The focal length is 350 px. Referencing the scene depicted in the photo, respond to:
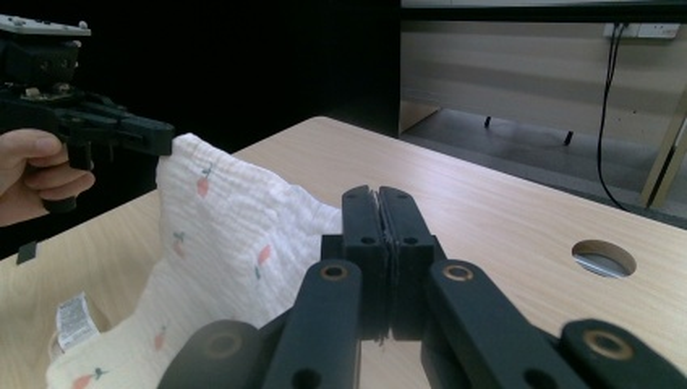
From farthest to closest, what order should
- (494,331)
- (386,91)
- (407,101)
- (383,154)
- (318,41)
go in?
(407,101), (386,91), (318,41), (383,154), (494,331)

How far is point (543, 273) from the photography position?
1.053 feet

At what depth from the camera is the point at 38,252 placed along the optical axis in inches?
18.84

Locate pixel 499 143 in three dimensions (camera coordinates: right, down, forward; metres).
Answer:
(0.773, -0.255, 1.718)

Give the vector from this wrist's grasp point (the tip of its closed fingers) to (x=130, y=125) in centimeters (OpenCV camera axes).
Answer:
(-17.6, -6.3, 16.4)

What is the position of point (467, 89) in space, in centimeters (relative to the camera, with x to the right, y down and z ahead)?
(52.7, -44.3, 147.3)

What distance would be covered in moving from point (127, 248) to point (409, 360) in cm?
38.1

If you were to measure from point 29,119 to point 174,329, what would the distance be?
0.204m

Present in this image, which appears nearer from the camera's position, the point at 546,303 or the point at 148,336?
the point at 546,303

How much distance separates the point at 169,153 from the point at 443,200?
1.008ft

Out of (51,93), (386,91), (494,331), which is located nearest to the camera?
(494,331)

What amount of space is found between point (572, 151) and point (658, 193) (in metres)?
0.422

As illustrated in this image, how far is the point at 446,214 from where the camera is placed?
0.410 meters

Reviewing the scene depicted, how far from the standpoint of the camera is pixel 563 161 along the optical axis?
1.510m

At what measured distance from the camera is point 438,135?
6.192 feet

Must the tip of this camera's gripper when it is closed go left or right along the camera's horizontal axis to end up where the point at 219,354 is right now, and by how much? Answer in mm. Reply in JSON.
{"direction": "left", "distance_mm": 28}

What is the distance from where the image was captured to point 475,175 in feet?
1.523

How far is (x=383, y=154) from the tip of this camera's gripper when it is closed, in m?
0.446

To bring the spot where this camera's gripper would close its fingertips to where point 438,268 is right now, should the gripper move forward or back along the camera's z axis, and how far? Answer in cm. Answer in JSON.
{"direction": "back", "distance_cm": 4.0}

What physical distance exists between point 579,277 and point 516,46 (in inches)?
46.99

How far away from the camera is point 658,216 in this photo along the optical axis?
1.167m

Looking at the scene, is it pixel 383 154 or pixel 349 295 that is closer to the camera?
pixel 349 295

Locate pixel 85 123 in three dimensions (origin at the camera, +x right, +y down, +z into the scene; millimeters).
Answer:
(-199, -55, 270)

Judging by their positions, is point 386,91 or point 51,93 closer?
point 51,93

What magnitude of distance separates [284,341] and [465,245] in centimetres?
34.3

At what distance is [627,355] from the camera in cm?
5.2

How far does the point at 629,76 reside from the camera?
1.073 m
